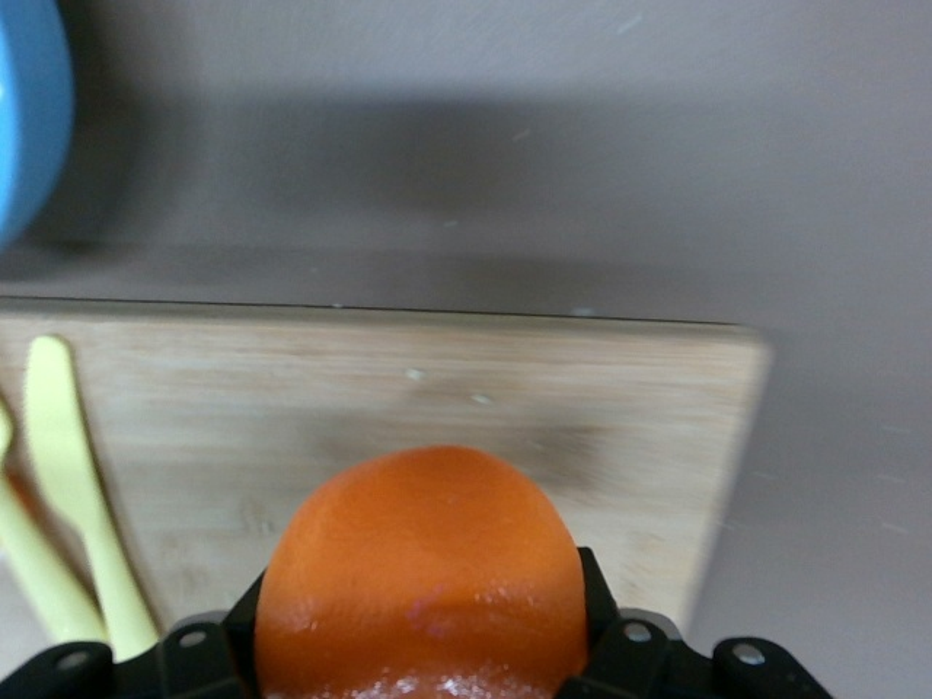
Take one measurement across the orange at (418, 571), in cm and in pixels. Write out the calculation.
Actual size ≈ 6.8 cm
Edges: (267, 573), (580, 570)
Apparent size = √((580 - 267)² + (573 - 570)²) = 313 px
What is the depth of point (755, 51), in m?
0.158
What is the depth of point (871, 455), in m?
0.222
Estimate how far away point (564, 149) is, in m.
0.170
